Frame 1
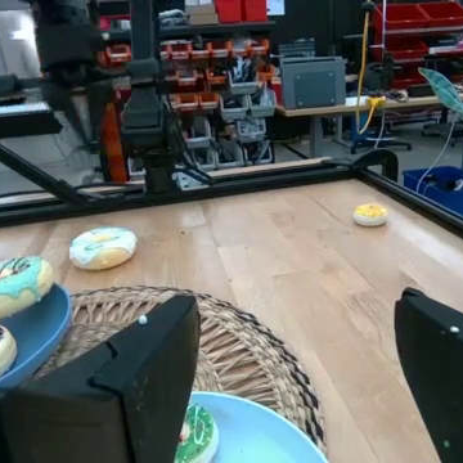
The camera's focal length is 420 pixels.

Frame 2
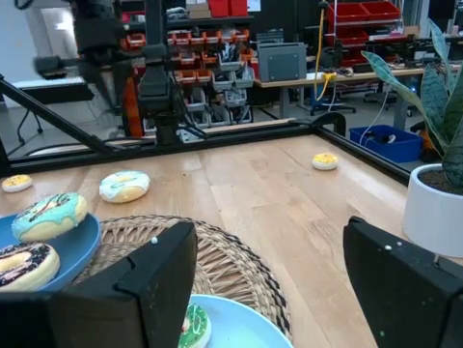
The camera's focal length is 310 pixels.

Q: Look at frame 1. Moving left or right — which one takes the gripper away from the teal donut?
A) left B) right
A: B
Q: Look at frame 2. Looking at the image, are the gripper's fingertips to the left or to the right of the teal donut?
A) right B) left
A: A
